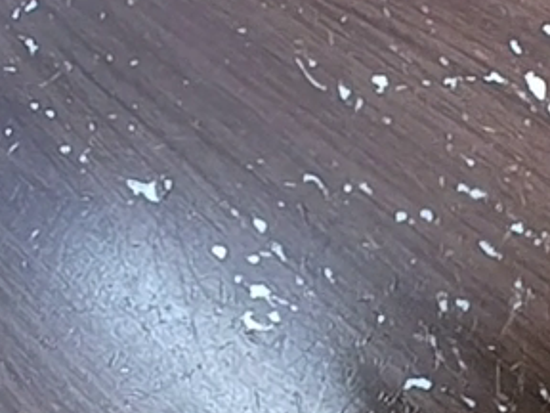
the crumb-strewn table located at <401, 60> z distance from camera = 16.1 centimeters.
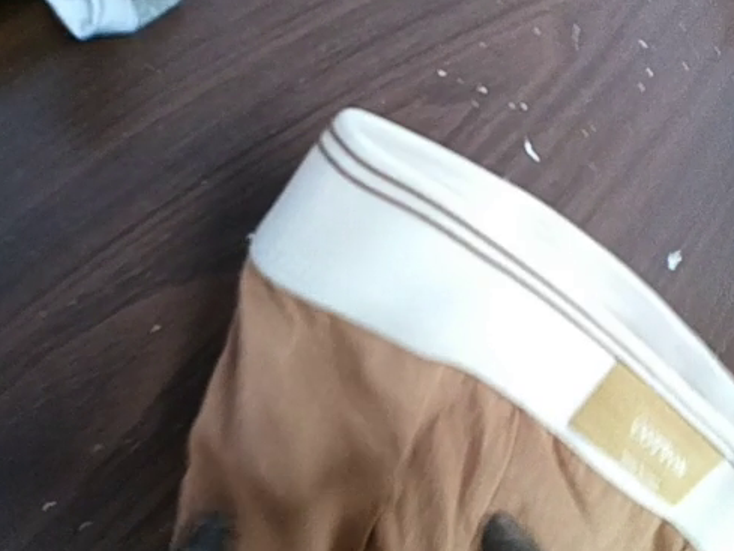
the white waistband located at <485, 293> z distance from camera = 11.3 centimeters.
